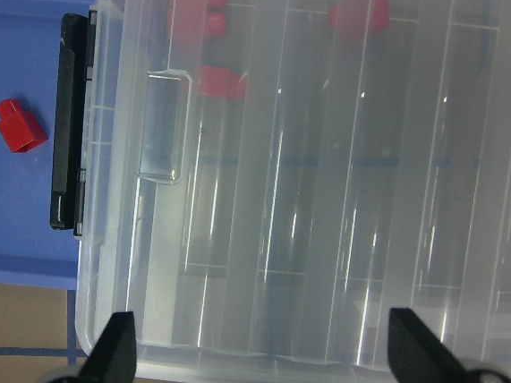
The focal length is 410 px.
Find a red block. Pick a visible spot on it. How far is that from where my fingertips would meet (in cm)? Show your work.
Where the fingertips would meet: at (259, 318), depth ≈ 16.0 cm
Red block: at (21, 130), depth ≈ 45.7 cm
Forward = object depth − fingertip depth = 45.7 − 16.0 = 29.7 cm
Right of the fingertips ≈ -24.1 cm
Down from the fingertips ≈ -10.0 cm
Distance = √(forward² + right² + down²) = √(29.7² + (-24.1)² + (-10.0)²) = 39.5 cm
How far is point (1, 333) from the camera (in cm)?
50.3
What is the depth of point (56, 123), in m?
0.34
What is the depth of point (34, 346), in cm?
50.4
